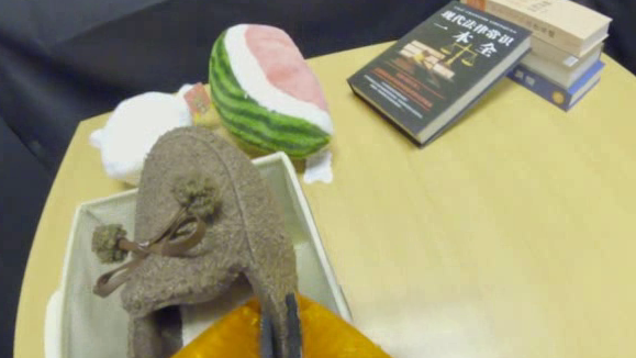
**Question:** how far away is point <88, 142> from point <134, 178>
Measure in centimeters. Number only.
**Answer:** 31.0

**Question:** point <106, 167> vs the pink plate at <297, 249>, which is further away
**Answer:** No pink plate in this image

**Question:** Can you see the wooden table?
**Answer:** Yep

**Question:** Depth of point <103, 26> from the viewer? Measure in centimeters. Number only.
**Answer:** 56.4

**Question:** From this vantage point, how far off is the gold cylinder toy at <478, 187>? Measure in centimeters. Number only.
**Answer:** No gold cylinder toy visible

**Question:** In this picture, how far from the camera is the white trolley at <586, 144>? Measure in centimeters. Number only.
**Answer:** Not visible

**Question:** What's the range from the camera to the watermelon toy? Measure in centimeters. Number only.
**Answer:** 40.8

